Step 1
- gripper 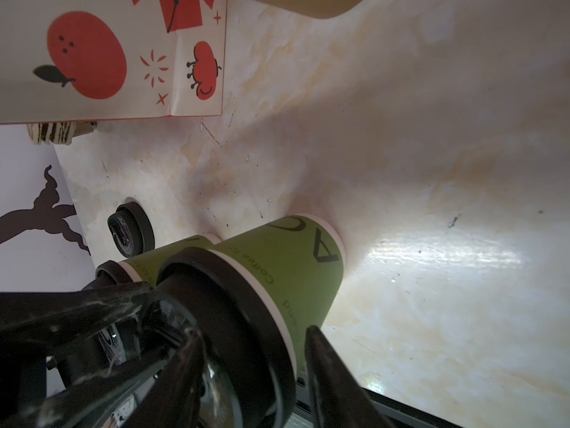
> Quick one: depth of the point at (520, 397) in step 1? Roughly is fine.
Its depth is about 16 cm.
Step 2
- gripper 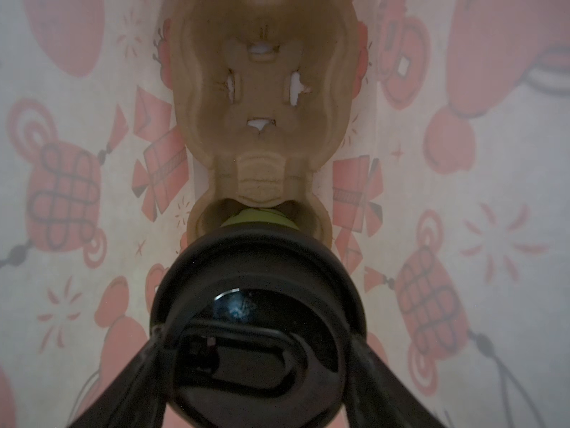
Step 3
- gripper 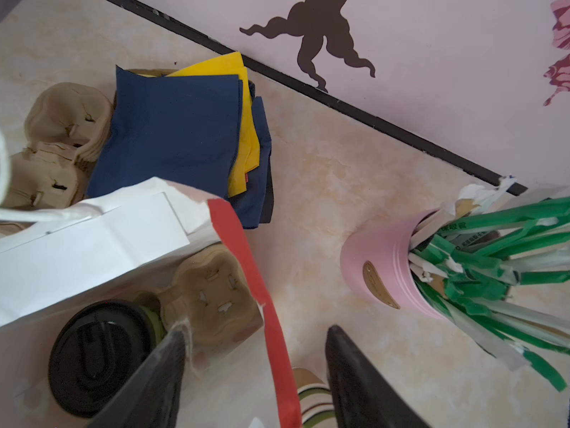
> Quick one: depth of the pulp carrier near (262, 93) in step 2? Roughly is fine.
That's 14 cm.
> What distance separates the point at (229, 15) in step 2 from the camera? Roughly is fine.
About 12 cm.
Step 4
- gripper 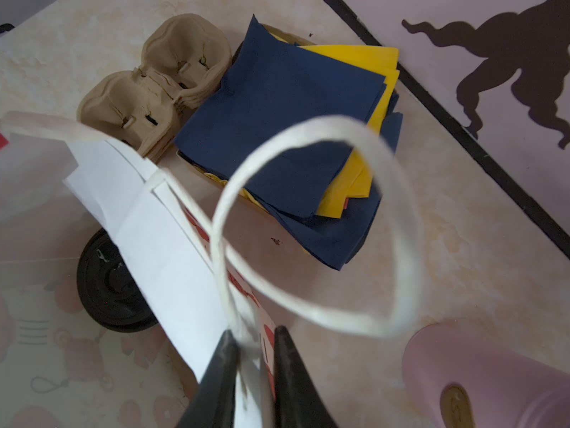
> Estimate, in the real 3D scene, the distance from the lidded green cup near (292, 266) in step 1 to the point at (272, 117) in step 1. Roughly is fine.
Estimated: 11 cm.
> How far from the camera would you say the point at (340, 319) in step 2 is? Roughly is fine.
That's 8 cm.
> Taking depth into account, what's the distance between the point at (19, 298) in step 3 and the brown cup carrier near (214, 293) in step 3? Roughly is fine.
Roughly 23 cm in a straight line.
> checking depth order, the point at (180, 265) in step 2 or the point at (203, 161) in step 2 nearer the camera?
The point at (180, 265) in step 2 is the nearer one.
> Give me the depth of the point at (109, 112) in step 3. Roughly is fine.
It's 31 cm away.
